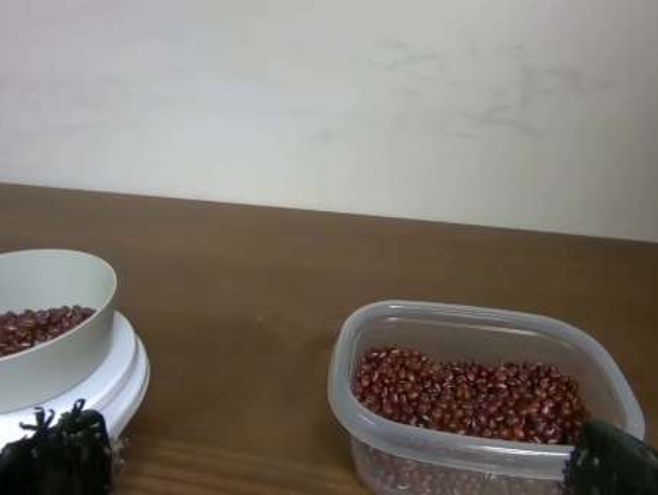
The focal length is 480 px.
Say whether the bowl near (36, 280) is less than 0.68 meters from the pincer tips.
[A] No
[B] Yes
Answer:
[B]
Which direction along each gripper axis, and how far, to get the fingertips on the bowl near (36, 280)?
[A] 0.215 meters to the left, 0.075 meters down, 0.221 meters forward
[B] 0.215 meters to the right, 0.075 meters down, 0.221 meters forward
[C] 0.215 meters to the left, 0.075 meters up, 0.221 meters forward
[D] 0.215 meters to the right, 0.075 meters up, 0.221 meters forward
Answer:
[A]
